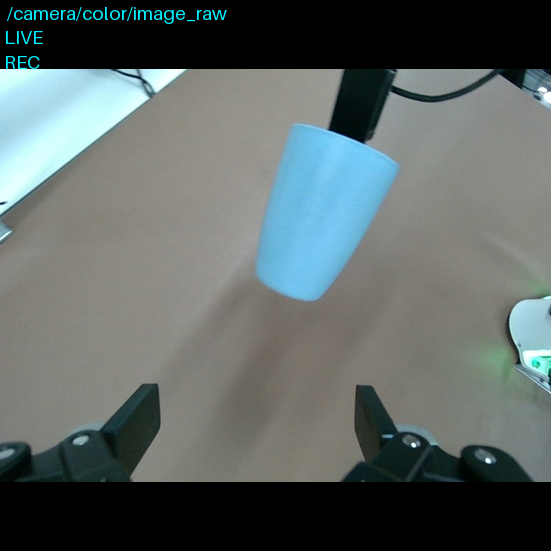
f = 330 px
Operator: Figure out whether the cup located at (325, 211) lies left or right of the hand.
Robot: right
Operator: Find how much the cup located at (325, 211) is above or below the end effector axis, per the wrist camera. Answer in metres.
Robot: up: 0.109
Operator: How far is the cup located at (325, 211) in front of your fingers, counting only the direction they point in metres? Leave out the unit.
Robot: 0.126
